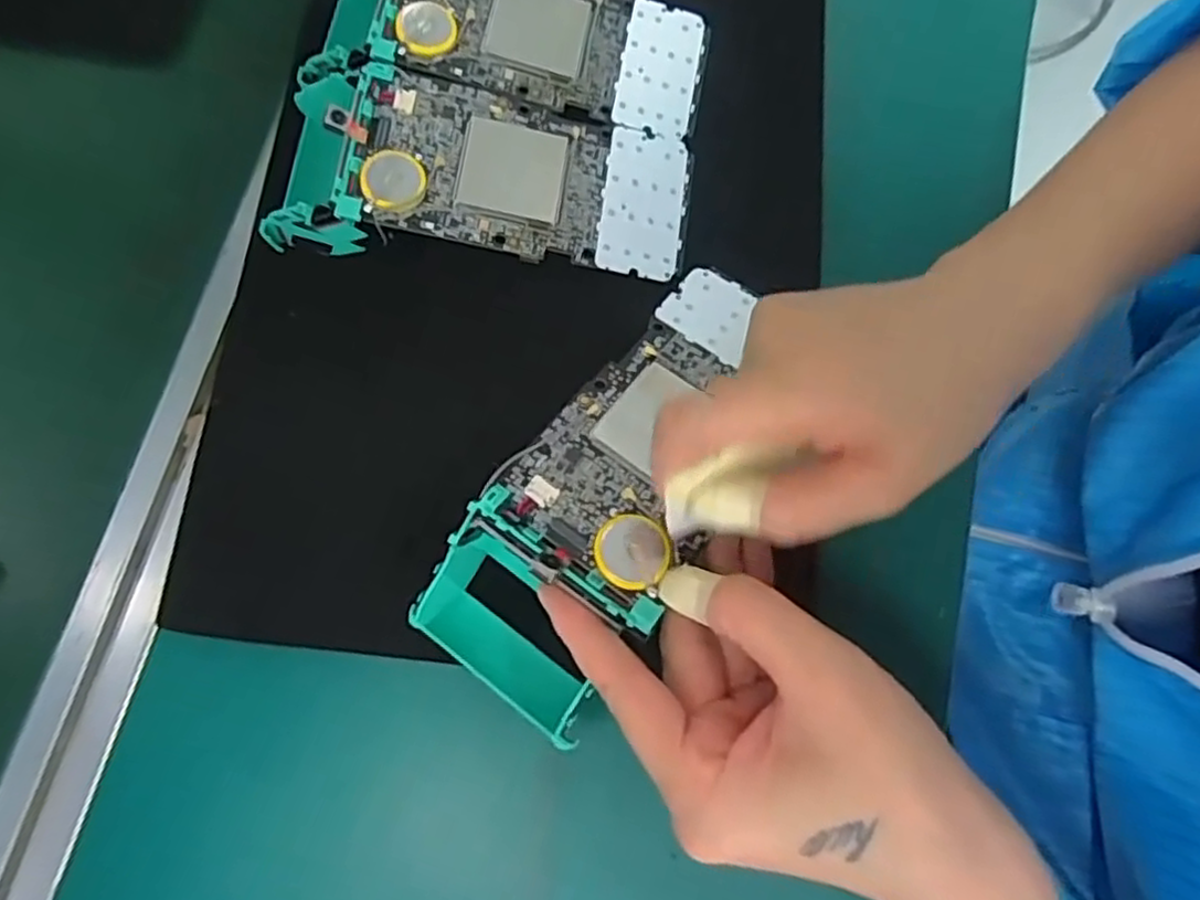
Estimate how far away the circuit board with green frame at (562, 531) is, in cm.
27.3
